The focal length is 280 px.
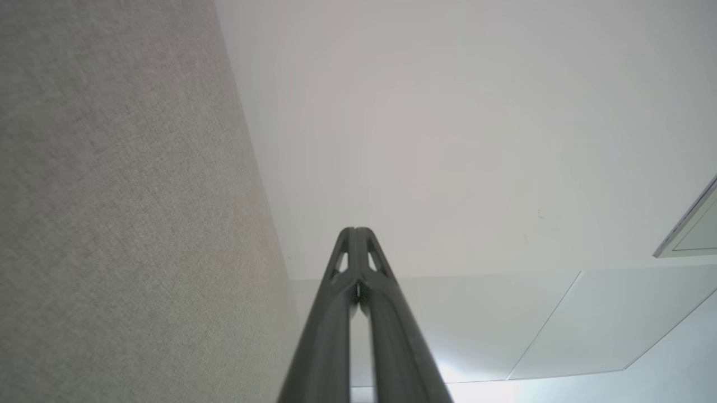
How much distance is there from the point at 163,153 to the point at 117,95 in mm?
47

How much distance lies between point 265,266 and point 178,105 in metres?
0.244

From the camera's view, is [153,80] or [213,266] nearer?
[153,80]

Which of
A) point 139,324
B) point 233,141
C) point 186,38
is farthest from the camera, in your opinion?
point 233,141

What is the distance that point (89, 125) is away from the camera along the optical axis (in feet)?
0.451

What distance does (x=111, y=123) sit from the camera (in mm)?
151

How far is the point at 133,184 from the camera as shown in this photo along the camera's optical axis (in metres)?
0.165

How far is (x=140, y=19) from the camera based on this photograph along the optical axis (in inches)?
6.89

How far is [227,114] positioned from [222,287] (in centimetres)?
18.1

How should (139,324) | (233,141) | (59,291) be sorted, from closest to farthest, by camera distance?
(59,291), (139,324), (233,141)

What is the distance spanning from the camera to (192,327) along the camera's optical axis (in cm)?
21.7

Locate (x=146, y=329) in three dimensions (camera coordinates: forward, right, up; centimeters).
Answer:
(17.3, -13.9, -8.9)

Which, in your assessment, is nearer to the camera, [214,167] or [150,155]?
[150,155]

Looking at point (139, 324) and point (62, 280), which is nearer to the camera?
point (62, 280)

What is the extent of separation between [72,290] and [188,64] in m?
0.188

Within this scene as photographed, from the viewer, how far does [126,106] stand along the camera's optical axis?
0.161 metres

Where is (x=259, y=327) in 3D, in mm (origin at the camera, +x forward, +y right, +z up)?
(351, -128, -173)

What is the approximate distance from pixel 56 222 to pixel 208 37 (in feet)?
0.726

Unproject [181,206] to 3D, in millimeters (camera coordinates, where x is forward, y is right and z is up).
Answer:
(209, -137, -10)

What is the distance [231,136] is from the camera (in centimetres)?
30.1

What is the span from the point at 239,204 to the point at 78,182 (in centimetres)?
17.8

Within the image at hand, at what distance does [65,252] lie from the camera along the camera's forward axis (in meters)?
0.126

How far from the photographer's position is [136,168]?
0.551 feet
